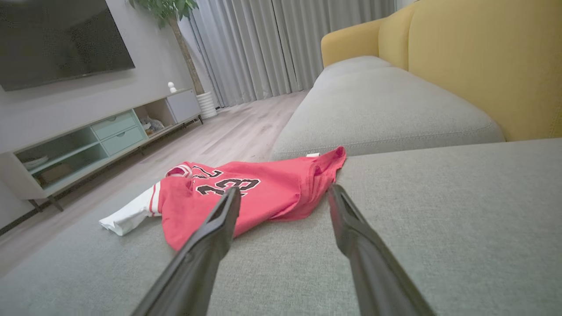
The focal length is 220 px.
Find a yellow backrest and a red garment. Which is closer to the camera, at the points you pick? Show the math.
Yellow backrest: at (484, 45), depth ≈ 51.7 cm
Red garment: at (283, 185), depth ≈ 31.5 cm
Depths: 31.5 < 51.7
Closer: red garment
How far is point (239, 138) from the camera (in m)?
1.96
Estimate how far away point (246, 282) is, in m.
0.20
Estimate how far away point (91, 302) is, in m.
0.23
